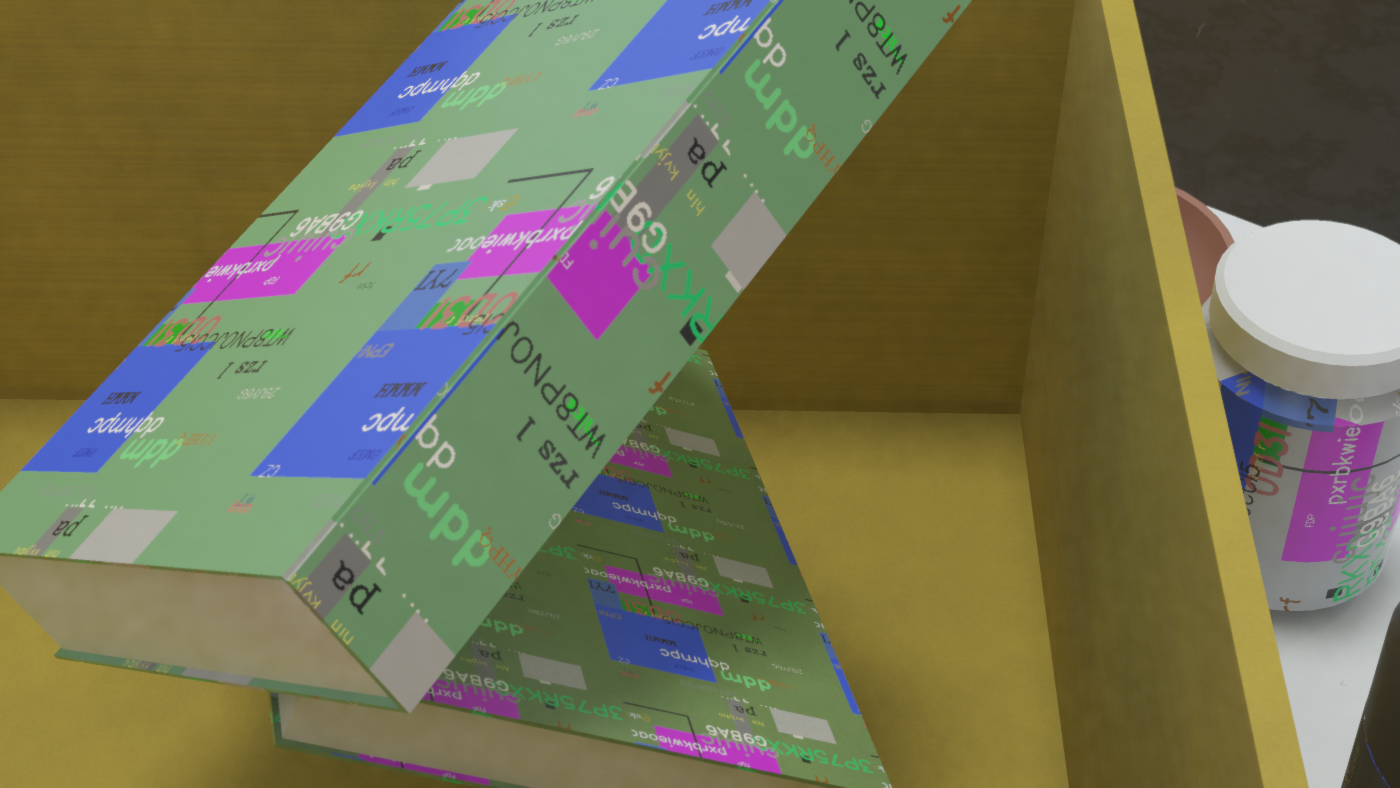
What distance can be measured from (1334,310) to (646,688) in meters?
0.229

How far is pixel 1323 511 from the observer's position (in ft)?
2.124

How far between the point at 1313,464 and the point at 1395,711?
16.4cm

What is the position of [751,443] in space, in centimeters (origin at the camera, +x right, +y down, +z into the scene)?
(1.5, 1.4, 72.4)

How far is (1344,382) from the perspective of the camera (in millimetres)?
621

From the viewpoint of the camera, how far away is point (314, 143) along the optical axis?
67.1 centimetres

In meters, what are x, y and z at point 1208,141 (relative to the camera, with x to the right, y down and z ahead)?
(0.476, -0.236, 2.316)

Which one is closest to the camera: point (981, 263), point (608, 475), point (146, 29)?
point (608, 475)

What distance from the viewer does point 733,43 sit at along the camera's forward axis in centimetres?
47.5

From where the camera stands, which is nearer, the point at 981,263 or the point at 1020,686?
the point at 1020,686

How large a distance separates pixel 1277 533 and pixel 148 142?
32.0cm

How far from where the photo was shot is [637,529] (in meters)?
0.560

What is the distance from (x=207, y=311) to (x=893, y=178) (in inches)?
8.55

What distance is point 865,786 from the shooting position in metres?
0.505

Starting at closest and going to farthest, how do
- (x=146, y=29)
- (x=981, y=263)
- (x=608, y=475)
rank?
1. (x=608, y=475)
2. (x=146, y=29)
3. (x=981, y=263)

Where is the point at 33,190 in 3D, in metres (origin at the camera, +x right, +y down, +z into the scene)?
(-0.184, -0.056, 0.682)

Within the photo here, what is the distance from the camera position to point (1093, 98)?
1.992ft

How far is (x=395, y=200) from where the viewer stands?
1.705 ft

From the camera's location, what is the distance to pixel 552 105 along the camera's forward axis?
1.666 feet

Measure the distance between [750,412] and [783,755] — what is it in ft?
0.792

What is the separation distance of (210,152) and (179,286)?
0.162ft

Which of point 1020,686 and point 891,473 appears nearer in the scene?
point 1020,686
